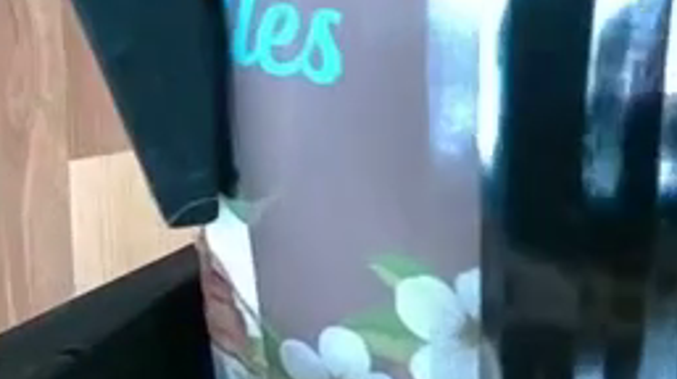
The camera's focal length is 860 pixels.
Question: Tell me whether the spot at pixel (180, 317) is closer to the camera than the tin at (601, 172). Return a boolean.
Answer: false

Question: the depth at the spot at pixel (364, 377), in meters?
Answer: ~0.074 m

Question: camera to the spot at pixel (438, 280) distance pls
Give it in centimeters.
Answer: ~6.7 cm

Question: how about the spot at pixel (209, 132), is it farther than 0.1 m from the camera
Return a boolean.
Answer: false

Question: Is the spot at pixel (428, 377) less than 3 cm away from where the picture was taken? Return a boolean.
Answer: false

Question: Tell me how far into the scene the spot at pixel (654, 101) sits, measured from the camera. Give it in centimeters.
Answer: ~5.8 cm

